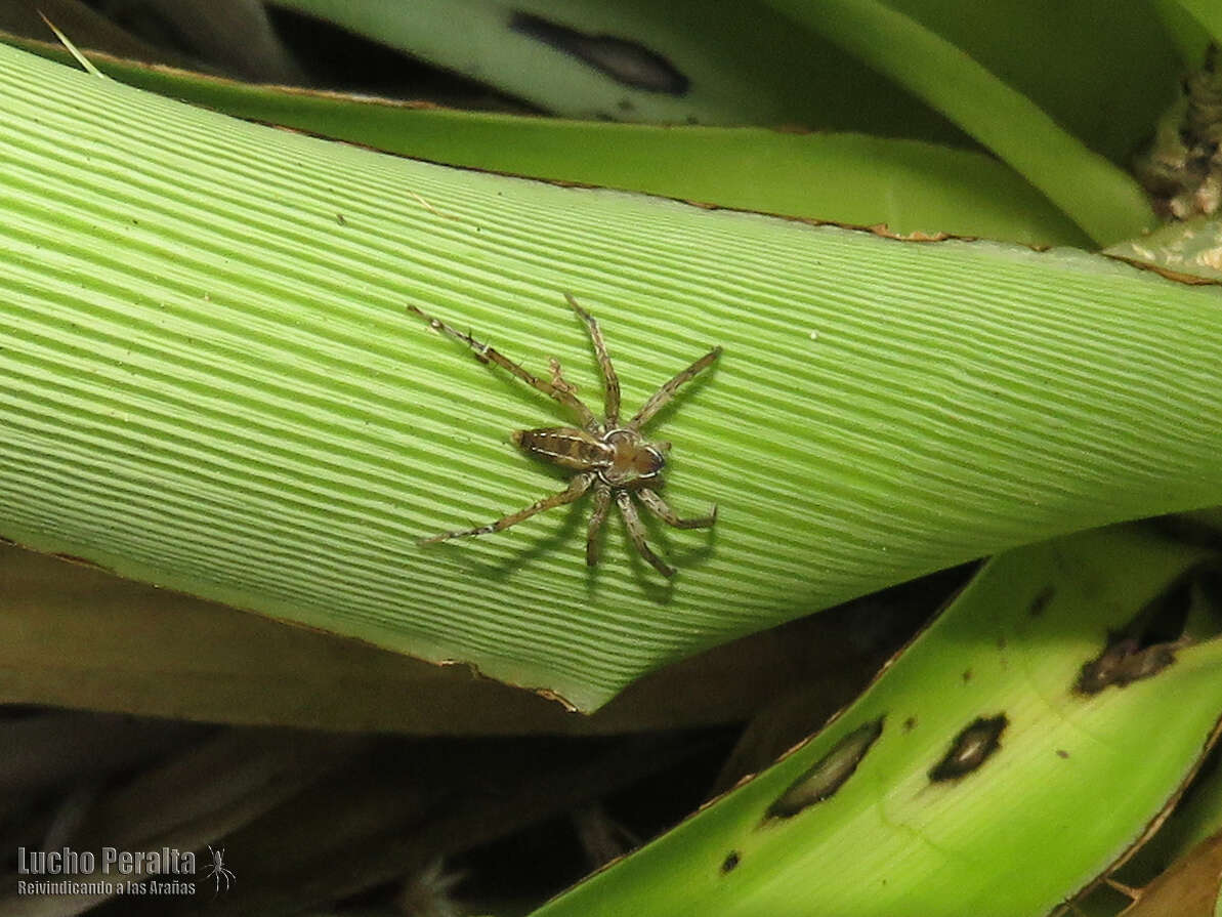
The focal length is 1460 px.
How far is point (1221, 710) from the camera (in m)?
0.127
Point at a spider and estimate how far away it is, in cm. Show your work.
Position in the image: (593, 448)
Edge pixels: (412, 305), (673, 573)
Span in pixels = √((673 - 412)² + (573 - 305)²) = 374 px
Actual span ≈ 2.8 cm
Distance from the camera = focal length · actual span / span in pixels = 1460 · 2.8 / 374 = 10.9 cm
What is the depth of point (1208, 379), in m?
0.107
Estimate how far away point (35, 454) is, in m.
0.096
